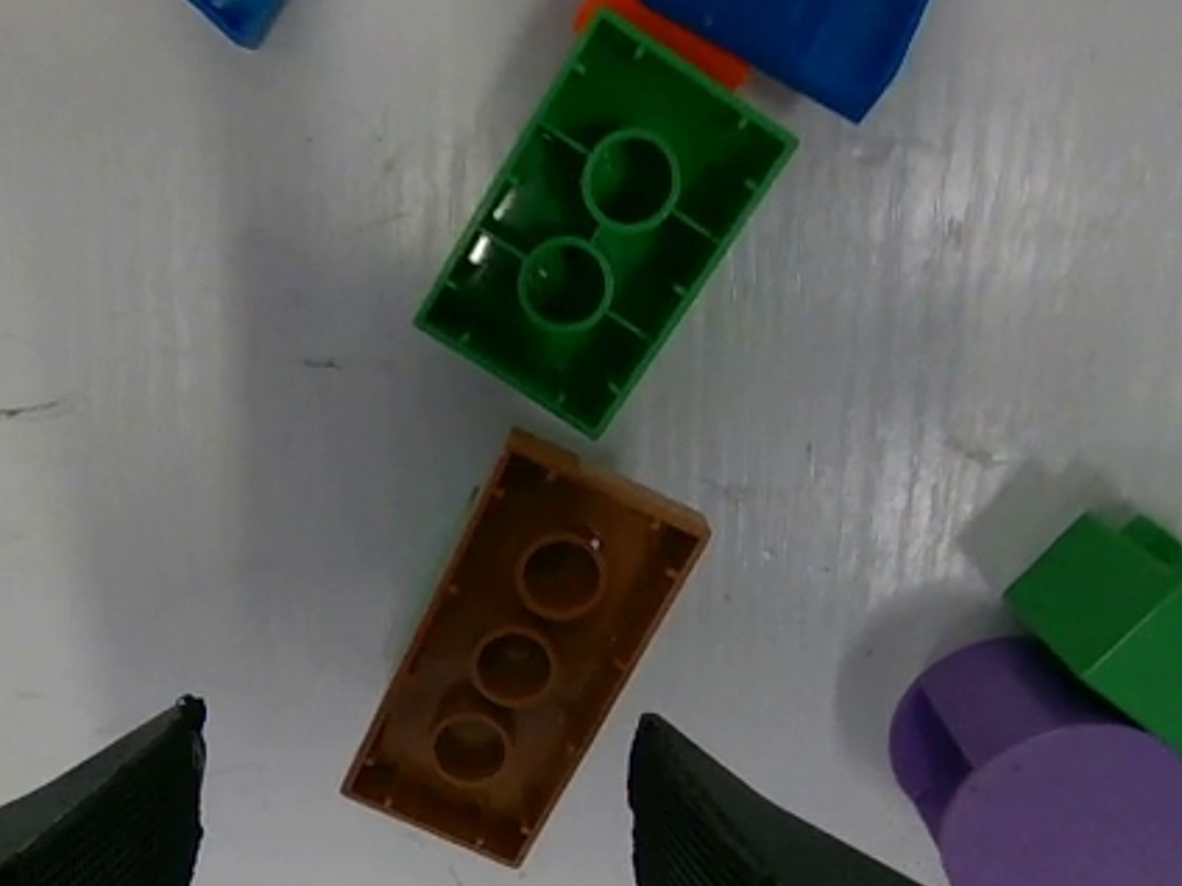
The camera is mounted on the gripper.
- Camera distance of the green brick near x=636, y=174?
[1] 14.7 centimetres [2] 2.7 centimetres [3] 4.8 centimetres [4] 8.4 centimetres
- [1]
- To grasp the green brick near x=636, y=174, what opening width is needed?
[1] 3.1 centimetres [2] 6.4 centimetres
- [1]
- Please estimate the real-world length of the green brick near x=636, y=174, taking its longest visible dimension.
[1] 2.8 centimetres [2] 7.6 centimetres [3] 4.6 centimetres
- [3]
